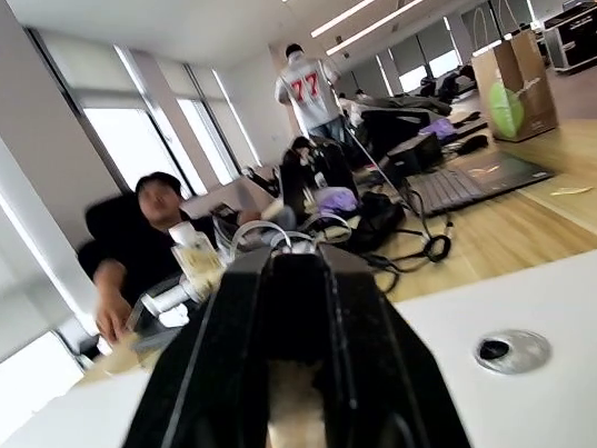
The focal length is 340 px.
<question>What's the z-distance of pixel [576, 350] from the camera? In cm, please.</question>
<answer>28.1</answer>
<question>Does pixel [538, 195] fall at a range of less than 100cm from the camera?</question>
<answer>yes</answer>
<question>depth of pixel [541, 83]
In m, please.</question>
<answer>0.936</answer>
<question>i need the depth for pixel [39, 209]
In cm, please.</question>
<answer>156.2</answer>
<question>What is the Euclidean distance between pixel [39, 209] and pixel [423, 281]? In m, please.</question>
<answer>1.750</answer>
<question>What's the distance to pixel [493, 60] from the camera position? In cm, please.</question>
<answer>95.0</answer>
